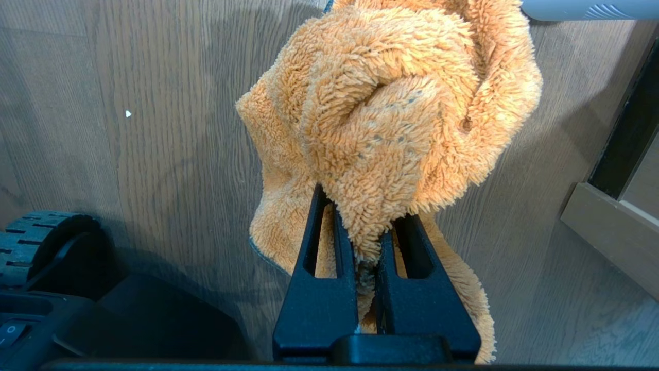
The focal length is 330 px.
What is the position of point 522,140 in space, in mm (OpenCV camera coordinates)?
(220, -55, 380)

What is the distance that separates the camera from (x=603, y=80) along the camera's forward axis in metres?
0.353

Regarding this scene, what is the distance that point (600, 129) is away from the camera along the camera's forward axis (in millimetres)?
375

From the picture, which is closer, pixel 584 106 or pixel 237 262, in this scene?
pixel 584 106

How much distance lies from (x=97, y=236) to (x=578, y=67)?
62.7 cm

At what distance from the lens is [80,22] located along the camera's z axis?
0.359m

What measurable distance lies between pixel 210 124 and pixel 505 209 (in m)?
0.385

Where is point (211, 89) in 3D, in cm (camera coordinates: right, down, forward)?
(-13.8, -11.4, 38.4)

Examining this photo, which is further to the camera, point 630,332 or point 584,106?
point 630,332

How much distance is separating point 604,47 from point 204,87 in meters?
0.431

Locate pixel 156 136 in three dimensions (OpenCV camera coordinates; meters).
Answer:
(-0.216, -0.064, 0.411)

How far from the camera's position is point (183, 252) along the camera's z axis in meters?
0.488

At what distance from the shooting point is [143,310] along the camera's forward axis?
42.9 centimetres

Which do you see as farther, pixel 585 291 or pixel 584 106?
pixel 585 291

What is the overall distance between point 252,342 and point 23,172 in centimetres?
41.2

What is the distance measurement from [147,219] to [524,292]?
554 mm

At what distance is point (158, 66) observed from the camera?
37.5 centimetres

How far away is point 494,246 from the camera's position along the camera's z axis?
45.2 centimetres

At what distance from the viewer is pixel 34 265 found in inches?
14.19

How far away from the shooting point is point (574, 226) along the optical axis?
1.326 feet

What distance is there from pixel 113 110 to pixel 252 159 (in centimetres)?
17.5
